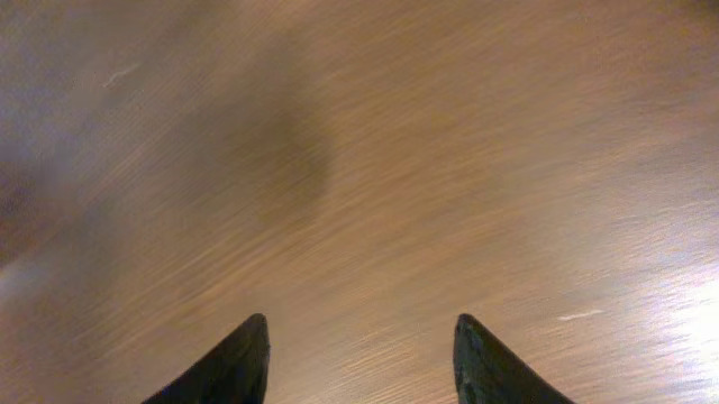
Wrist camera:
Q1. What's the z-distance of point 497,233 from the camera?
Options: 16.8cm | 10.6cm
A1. 16.8cm

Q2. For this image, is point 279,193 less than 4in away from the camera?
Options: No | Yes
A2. No

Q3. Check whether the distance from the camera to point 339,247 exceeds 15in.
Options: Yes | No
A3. No

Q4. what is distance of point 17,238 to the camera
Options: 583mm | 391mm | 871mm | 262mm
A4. 262mm

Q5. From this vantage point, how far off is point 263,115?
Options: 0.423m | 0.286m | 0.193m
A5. 0.193m

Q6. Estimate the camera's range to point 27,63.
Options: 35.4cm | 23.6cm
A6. 23.6cm

